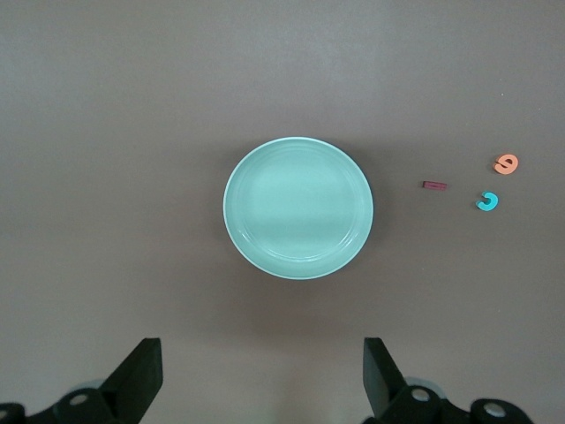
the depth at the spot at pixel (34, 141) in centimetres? 47.7 cm
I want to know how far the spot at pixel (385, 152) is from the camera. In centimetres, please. 43.9 cm
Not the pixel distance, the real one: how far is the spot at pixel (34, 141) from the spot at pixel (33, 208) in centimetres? 10.3 cm
